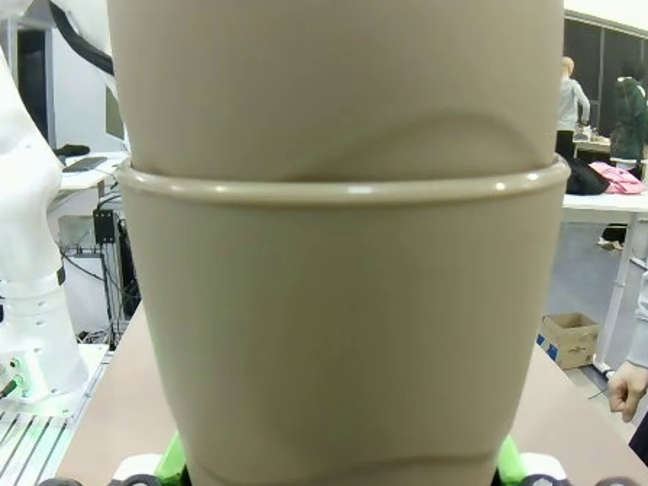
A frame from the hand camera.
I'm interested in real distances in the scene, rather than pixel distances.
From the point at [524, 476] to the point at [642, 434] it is 28.7 inches.
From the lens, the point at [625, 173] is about 84.5 inches away.
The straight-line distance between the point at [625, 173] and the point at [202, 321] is 100.0 inches.
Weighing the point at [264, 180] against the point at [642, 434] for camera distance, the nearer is the point at [264, 180].
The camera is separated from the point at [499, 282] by 2.8 inches.
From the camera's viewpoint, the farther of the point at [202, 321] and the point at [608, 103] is the point at [608, 103].
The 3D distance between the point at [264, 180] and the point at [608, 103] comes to 259.8 inches.
